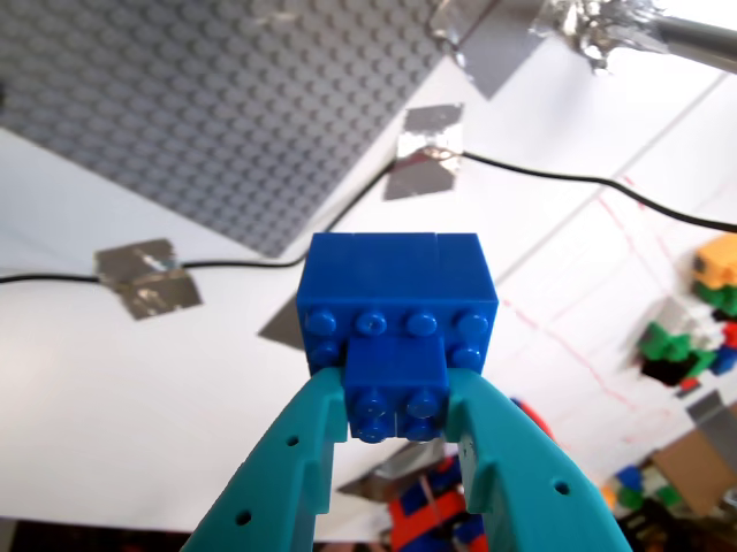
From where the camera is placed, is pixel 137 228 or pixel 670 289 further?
pixel 670 289

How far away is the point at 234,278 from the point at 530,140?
0.545 ft

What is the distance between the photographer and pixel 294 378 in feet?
0.925

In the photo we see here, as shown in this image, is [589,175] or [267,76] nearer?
[267,76]

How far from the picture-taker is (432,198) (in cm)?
22.6

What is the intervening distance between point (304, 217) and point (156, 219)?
0.066 m

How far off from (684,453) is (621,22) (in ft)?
2.204

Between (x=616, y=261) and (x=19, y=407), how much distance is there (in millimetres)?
385

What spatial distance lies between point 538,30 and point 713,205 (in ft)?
0.725

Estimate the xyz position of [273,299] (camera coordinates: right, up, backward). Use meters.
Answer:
(-0.044, 0.002, -0.232)

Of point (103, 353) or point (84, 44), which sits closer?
point (84, 44)

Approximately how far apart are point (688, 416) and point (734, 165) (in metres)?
0.405

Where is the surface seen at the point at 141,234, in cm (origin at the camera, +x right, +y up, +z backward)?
(-9.4, 3.0, -19.1)

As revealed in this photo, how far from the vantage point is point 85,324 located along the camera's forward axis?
8.35 inches

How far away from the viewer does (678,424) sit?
0.572 metres

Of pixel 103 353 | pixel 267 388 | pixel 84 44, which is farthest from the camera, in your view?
pixel 267 388

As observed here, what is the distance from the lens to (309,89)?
0.172m

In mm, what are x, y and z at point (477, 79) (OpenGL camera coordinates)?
(53, 97, -190)

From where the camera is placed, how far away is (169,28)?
0.478ft

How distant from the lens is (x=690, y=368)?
0.402 metres

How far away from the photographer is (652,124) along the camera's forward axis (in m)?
0.243

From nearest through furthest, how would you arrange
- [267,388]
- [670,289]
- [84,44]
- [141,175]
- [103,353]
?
1. [84,44]
2. [141,175]
3. [103,353]
4. [267,388]
5. [670,289]

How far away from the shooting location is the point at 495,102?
0.202 meters
